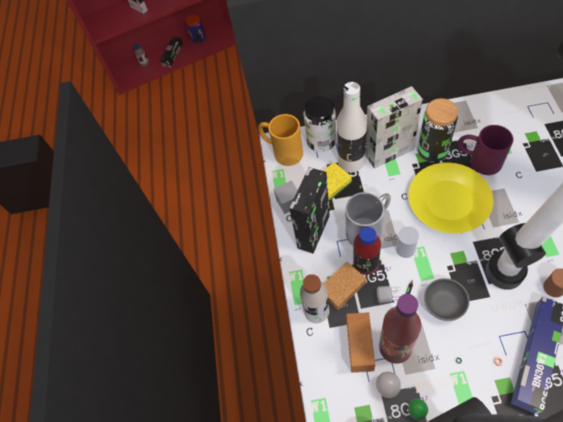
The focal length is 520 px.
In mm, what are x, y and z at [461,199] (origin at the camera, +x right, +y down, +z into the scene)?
(373, -24, 1065)

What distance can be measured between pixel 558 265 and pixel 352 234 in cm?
39.8

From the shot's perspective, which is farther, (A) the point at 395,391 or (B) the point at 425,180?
(B) the point at 425,180

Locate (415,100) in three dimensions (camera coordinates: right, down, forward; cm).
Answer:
(26.0, -21.6, 100.0)

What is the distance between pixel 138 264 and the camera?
3.991ft

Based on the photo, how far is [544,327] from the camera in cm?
88.5

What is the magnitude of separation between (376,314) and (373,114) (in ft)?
1.252

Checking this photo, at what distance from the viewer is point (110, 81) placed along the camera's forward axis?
8.684 feet

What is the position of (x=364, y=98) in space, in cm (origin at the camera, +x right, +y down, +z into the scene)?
(22.1, -29.8, 136.9)

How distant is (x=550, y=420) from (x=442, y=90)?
1.137 m

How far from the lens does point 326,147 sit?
45.33 inches

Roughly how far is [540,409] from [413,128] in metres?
0.569

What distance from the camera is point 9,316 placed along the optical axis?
2.065 metres

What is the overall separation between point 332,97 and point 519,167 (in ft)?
1.639

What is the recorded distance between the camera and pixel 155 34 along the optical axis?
2649mm

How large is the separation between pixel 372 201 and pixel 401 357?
0.297m

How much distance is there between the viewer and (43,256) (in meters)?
2.181

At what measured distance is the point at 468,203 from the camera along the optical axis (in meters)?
1.058

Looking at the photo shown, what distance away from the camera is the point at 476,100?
1194 mm
